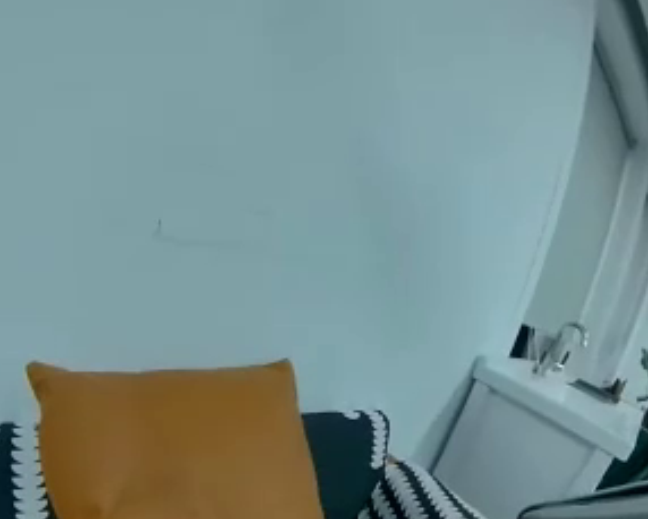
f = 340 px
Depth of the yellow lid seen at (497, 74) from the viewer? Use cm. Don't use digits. no yellow lid in this image
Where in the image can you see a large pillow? (175, 470)
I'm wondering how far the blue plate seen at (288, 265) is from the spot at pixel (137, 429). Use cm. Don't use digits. can't see any blue plate
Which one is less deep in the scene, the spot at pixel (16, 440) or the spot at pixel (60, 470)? the spot at pixel (60, 470)
